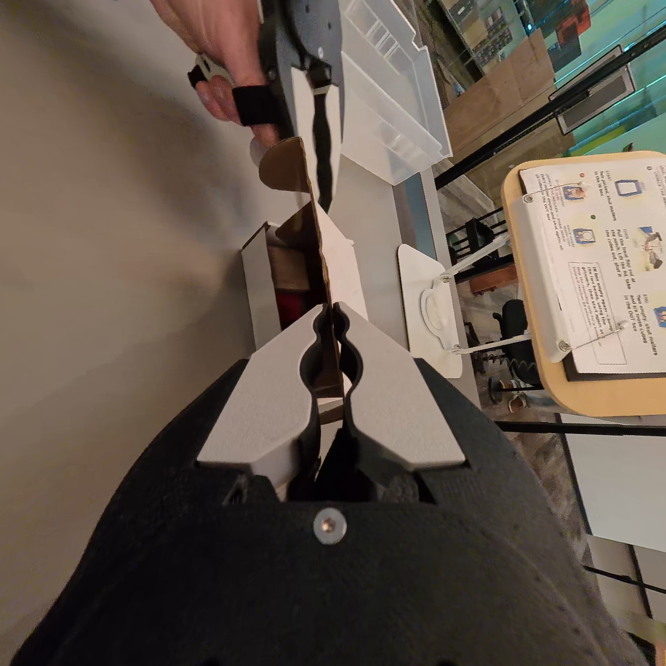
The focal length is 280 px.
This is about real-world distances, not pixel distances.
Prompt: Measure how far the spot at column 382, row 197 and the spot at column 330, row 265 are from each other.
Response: 14.7 in

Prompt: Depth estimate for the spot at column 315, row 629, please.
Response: 1.5 in

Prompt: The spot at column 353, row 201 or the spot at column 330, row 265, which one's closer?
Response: the spot at column 330, row 265

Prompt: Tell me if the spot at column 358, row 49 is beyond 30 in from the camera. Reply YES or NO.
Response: NO

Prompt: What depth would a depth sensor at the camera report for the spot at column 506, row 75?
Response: 102.6 in

